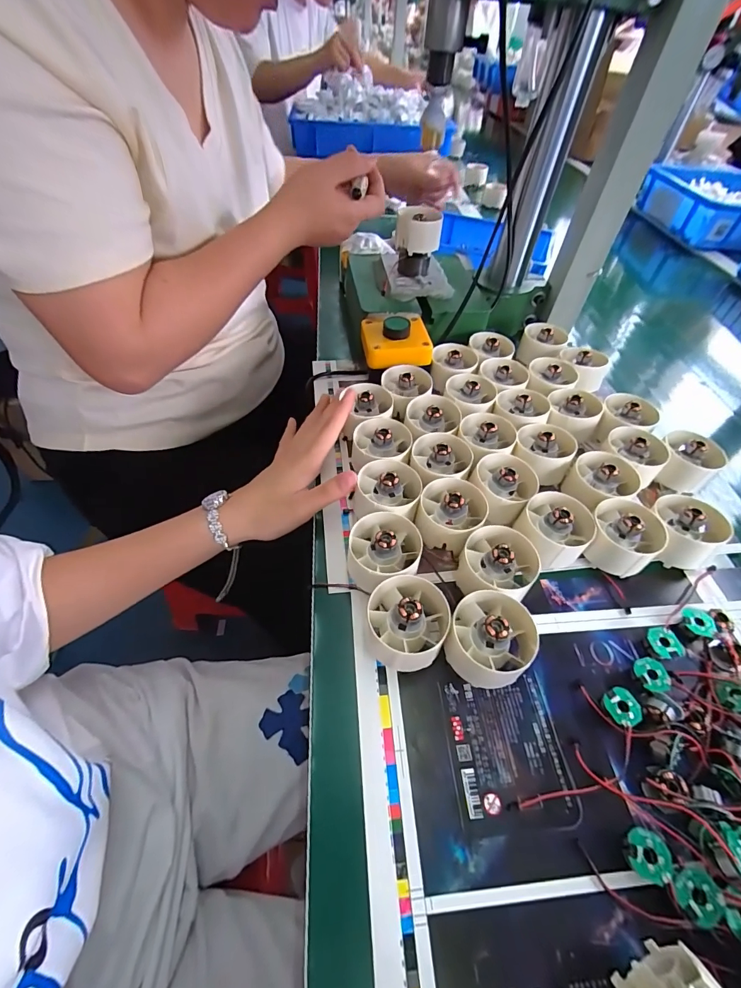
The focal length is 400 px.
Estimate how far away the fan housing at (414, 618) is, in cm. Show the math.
Edge pixels: (408, 575), (408, 672)
True span ~ 6.3 cm
Span in pixels = 672 - 575 = 97 px
Distance = focal length * true span / span in pixels = 400 * 6.3 / 97 = 26.0 cm
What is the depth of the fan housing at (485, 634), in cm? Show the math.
Edge pixels: (491, 590), (491, 689)
True span ~ 6.3 cm
Span in pixels = 689 - 590 = 99 px
Distance = focal length * true span / span in pixels = 400 * 6.3 / 99 = 25.5 cm
